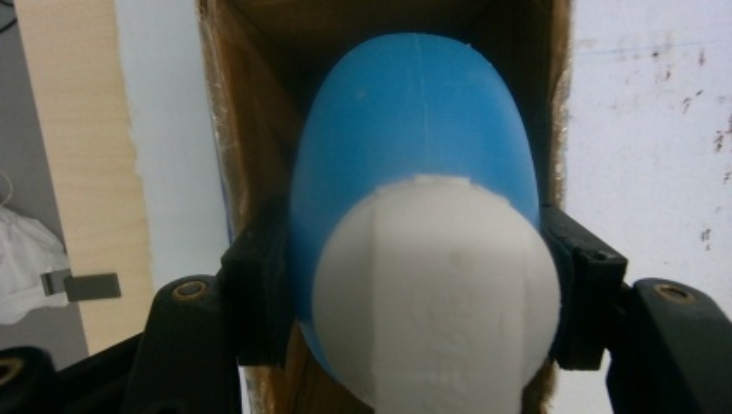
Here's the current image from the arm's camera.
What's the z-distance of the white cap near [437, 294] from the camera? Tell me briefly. That's 0.052 metres.
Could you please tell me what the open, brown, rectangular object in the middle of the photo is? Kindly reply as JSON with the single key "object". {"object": "cardboard box"}
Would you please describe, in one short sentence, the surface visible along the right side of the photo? It is a whitish surface with scattered dark marks and scuffs.
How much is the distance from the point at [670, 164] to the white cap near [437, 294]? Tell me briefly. It comes to 0.302 metres.
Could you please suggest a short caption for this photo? Gripper holding a blue bottle with a white top
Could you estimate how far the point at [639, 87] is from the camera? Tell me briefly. The camera is 0.259 metres from the point at [639, 87].
